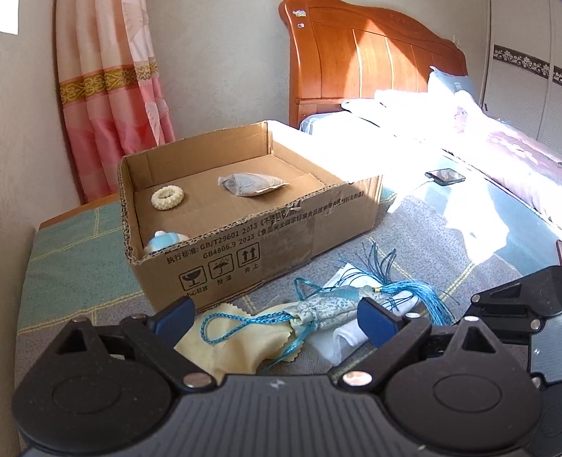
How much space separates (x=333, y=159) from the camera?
1.080 ft

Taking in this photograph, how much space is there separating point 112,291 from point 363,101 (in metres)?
1.25

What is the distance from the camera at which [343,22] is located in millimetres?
1036

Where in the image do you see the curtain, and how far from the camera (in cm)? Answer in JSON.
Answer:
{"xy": [112, 85], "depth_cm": 55.2}

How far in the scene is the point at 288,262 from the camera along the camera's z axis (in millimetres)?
248

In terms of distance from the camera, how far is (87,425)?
0.110ft

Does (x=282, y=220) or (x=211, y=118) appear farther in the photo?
(x=211, y=118)

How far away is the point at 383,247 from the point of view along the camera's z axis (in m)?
0.29

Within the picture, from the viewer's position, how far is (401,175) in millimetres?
759

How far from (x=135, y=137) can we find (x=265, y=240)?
66.4cm

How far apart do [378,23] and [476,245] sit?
1.46 m

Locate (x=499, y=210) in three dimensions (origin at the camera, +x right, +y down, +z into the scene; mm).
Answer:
(607, -54, 576)

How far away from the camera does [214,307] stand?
0.725 ft

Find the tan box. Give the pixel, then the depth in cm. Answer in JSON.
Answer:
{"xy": [280, 242], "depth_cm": 22.8}

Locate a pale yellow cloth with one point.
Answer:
(237, 352)

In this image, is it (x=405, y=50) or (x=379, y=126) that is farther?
(x=405, y=50)

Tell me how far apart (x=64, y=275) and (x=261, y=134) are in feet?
1.19

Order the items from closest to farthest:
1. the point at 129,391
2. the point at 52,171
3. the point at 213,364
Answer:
the point at 129,391 → the point at 213,364 → the point at 52,171

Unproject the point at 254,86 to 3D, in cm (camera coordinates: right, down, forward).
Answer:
(-12.1, -66.9, 115.9)

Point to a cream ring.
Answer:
(167,197)

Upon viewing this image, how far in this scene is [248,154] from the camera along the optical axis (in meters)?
0.44

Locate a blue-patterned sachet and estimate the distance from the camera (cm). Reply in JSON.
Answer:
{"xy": [328, 308], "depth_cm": 17.5}
